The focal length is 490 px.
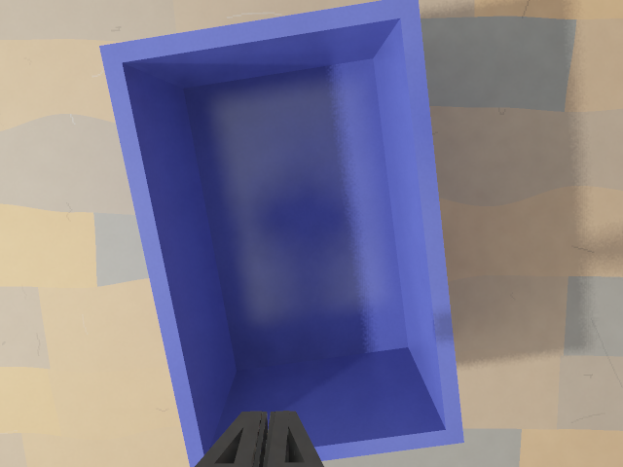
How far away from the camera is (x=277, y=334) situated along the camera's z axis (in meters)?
0.22

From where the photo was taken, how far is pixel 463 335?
22.1 cm

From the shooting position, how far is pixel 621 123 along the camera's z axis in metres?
0.20

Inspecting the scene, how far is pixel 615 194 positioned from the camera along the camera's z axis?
0.685 ft

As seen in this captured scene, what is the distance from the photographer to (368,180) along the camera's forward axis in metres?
0.21

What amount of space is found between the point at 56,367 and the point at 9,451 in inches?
1.99

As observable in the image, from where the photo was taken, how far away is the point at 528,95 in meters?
0.20

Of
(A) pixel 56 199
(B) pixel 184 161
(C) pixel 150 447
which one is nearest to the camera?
(B) pixel 184 161

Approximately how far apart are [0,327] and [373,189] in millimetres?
178

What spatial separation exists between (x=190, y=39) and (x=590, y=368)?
216 millimetres

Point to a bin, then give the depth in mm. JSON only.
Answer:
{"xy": [294, 225], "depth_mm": 209}

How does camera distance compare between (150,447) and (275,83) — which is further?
(150,447)

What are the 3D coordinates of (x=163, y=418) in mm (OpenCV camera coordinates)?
(-69, 86, 229)

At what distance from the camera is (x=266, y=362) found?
0.22 meters

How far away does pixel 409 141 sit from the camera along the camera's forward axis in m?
0.15

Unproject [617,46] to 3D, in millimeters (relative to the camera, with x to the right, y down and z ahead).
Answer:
(123, -76, 198)

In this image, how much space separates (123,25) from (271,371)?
157 mm

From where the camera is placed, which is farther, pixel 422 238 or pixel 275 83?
pixel 275 83
